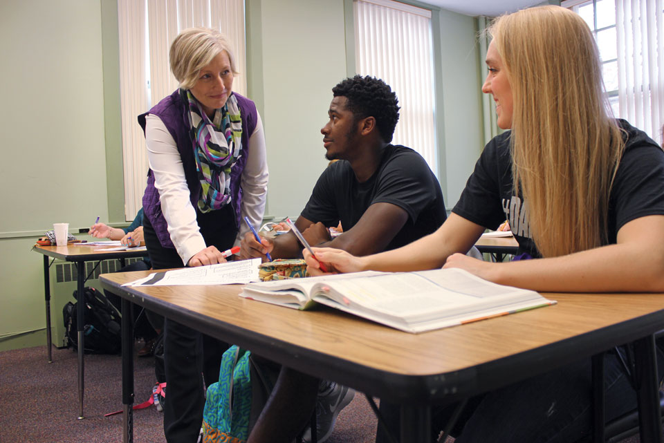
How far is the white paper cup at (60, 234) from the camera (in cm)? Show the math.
Opposite edges: (61, 223), (61, 246)
Physical size ≈ 14.4 cm
Size in the image = 246 - 223 = 23 px
Focal length ≈ 500 px
Depth = focal length * physical size / size in the image = 500 * 14.4 / 23 = 313.0 cm
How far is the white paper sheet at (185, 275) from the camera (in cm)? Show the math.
Opposite edges: (124, 286), (259, 270)
Physical size ≈ 32.4 cm
Size in the image = sqrt((259 - 124)^2 + (286 - 270)^2) = 136 px
Depth = focal length * physical size / size in the image = 500 * 32.4 / 136 = 119.1 cm
